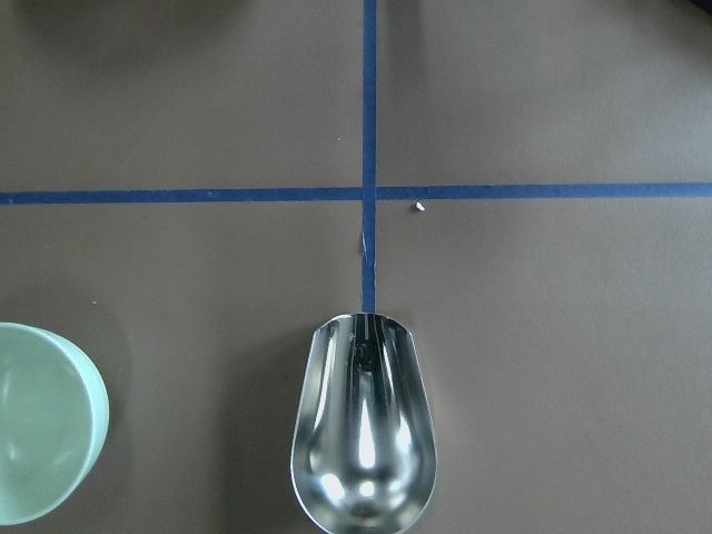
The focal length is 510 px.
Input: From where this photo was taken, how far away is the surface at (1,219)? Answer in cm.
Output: Approximately 41.3 centimeters.
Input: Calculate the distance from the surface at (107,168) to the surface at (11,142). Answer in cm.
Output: Approximately 8.5 centimeters.
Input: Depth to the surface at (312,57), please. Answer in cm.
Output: Approximately 39.6 centimeters.
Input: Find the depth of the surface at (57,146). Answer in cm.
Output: Approximately 41.1 centimeters.
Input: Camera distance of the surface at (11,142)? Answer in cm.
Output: Approximately 41.5 centimeters.
